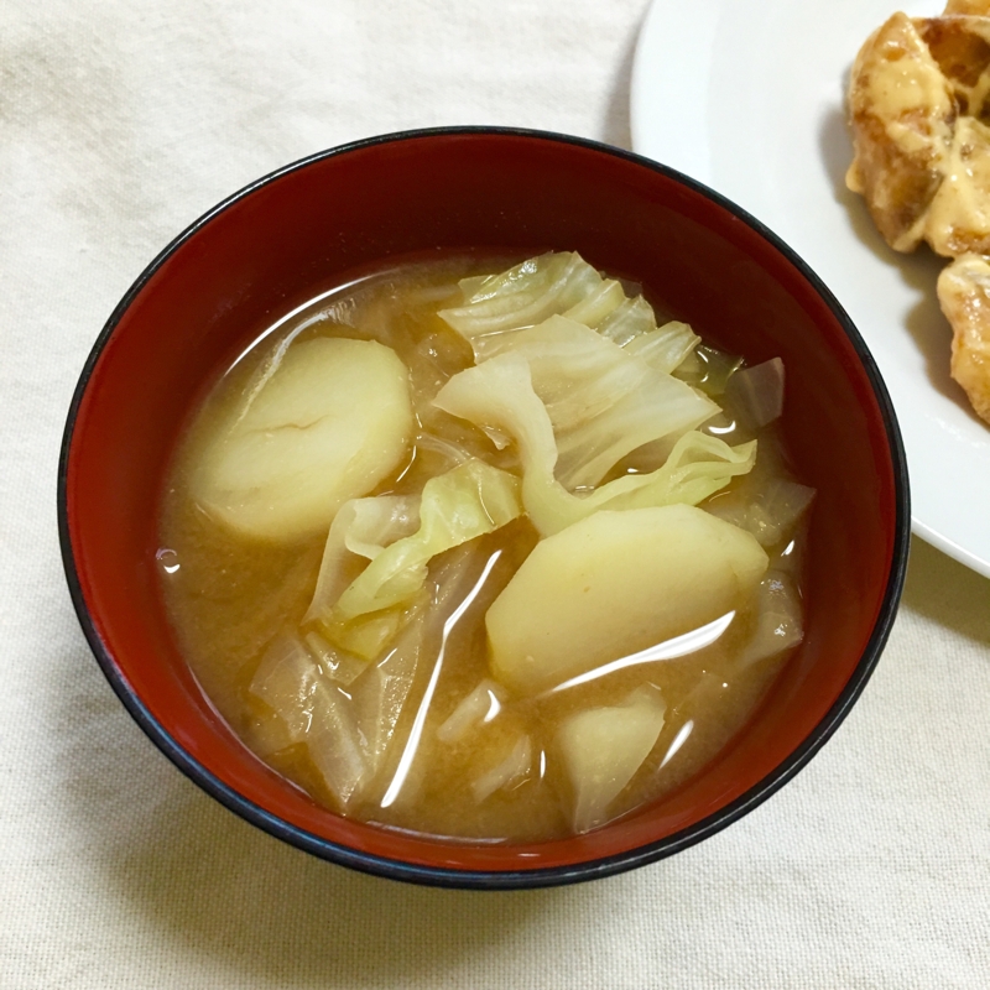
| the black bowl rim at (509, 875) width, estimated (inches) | 4.0 |
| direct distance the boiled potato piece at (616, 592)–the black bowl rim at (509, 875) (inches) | 1.7 |
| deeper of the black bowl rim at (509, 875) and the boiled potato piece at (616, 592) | boiled potato piece |
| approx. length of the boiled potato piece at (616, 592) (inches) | 1.6 |
